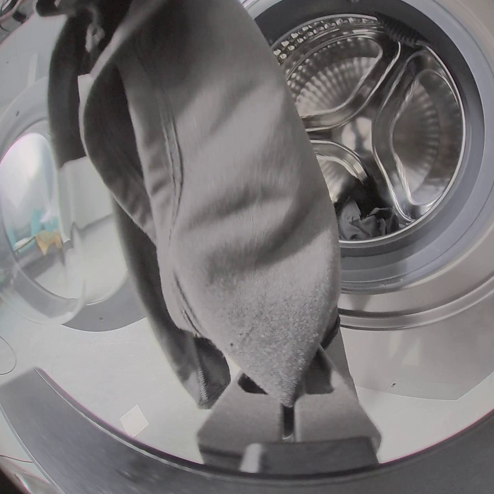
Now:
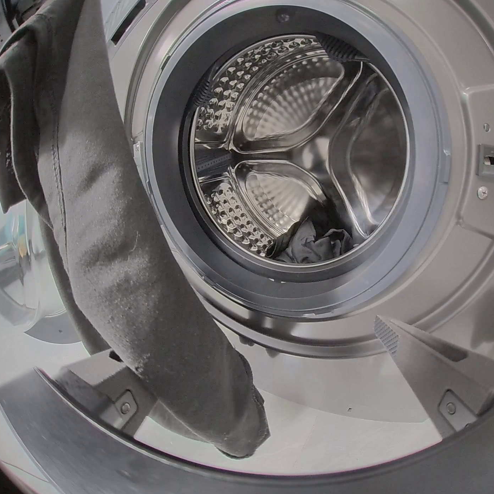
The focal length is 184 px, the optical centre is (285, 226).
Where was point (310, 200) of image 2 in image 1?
[349, 180]
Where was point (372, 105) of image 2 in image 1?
[411, 88]
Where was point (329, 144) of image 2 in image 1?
[371, 124]
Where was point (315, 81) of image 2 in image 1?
[350, 61]
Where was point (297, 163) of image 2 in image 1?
[339, 143]
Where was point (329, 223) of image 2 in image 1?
[370, 203]
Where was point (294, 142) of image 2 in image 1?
[335, 121]
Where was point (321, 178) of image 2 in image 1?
[363, 157]
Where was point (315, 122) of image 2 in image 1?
[354, 102]
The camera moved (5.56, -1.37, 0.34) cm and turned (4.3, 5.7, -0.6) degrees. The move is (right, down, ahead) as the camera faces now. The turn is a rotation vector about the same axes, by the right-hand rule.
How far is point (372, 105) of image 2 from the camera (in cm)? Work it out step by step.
Match in image 1: (411, 88)
Lens distortion: too large to triangulate
Estimated depth ≈ 32.3 cm
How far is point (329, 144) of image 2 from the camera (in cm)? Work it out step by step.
Match in image 1: (371, 124)
Lens distortion: too large to triangulate
Estimated depth ≈ 37.2 cm
